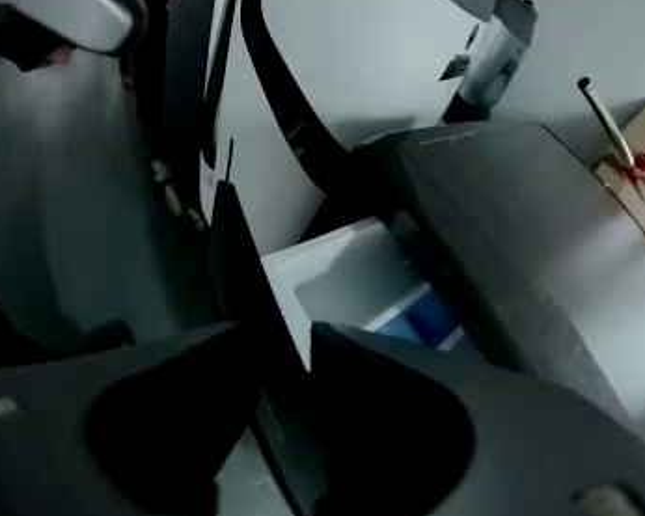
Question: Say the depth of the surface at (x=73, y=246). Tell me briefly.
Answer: Maybe 32.2 inches.

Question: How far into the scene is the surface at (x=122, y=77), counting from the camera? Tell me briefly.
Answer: Roughly 51.7 inches.

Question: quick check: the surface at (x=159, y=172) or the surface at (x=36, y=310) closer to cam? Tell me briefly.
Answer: Pretty sure it's the surface at (x=36, y=310).

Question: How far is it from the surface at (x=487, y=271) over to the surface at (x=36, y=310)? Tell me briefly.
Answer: About 45.7 inches apart.

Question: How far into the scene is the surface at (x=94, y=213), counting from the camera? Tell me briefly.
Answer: I'd say 35.7 inches.

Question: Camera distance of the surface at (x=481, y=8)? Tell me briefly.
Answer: About 13.0 inches.

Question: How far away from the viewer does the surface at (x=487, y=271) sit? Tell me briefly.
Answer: Somewhere near 6.4 inches.

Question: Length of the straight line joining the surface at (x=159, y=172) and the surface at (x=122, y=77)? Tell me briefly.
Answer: Best guess: 43.4 inches.

